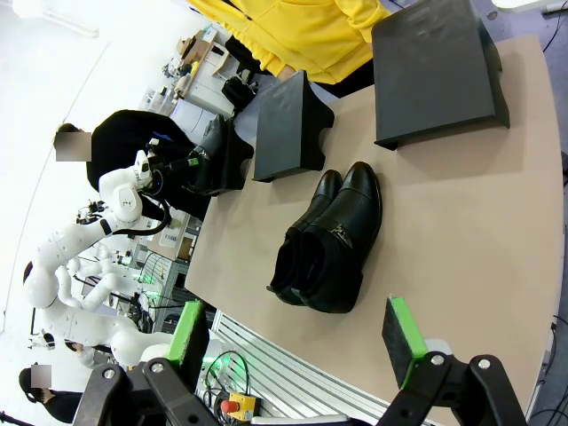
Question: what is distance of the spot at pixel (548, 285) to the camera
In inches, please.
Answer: It's 10.7 inches away.

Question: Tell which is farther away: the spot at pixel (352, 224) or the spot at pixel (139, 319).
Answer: The spot at pixel (139, 319) is the more distant one.

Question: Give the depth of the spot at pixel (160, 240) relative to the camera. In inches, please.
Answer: The depth is 92.7 inches.

